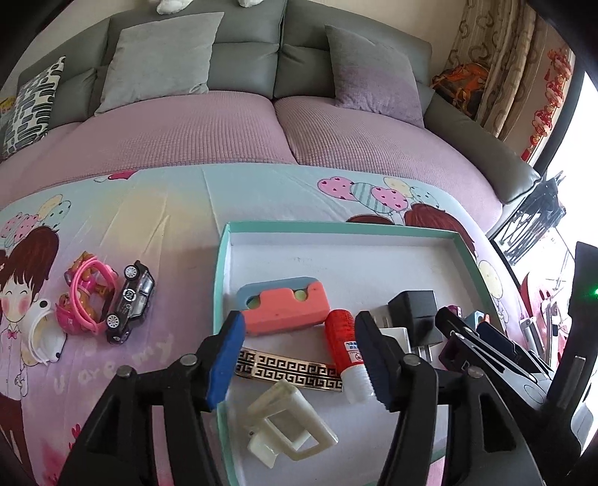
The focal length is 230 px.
(1) Please report the distance between the lens and the teal-rimmed white box at [335, 225]. Measure in cm. A rough figure will do. Return JSON.
Solution: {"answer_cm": 22}
(2) What distance is the sofa at [223, 123] from the camera at, in cm? A rough figure will do. Return JSON.
Solution: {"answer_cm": 41}
(3) Estimate the distance between the camera and the cream clip at [287, 423]. Measure in cm. A rough figure will do. Return JSON.
Solution: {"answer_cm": 11}
(4) Which has the lower depth value, the spot at pixel [478, 189] or the red glue stick at [345, 343]? Return JSON.
Solution: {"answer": "red glue stick at [345, 343]"}
(5) Distance of the black toy car at [130, 303] from the lens, in cm? A rough figure will do. Return JSON.
Solution: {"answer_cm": 14}
(6) What's the distance between the red glue stick at [345, 343] and the sofa at [223, 123], in cm? A rough figure will do. Return JSON.
Solution: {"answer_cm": 47}
(7) Which is further into the scene, the spot at pixel [259, 378] or the orange-and-blue carrot knife at [285, 305]? Return JSON.
Solution: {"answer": "orange-and-blue carrot knife at [285, 305]"}
(8) Taking depth into account, what's the distance between the spot at pixel [259, 378] and the orange-and-blue carrot knife at [285, 305], in cm? A rough figure will do. Return JSON.
Solution: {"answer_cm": 6}
